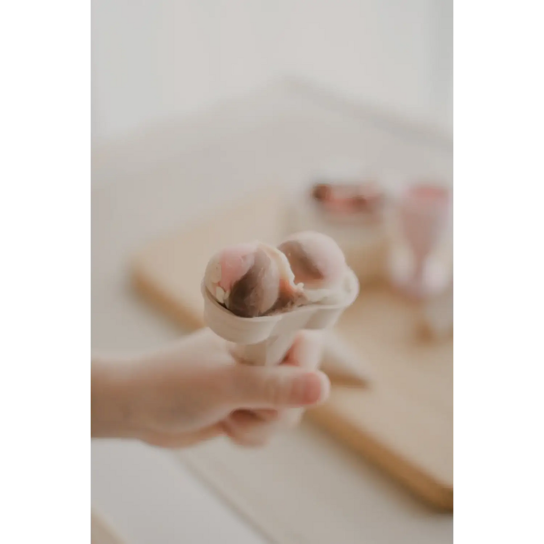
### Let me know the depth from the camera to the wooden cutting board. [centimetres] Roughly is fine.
102 cm.

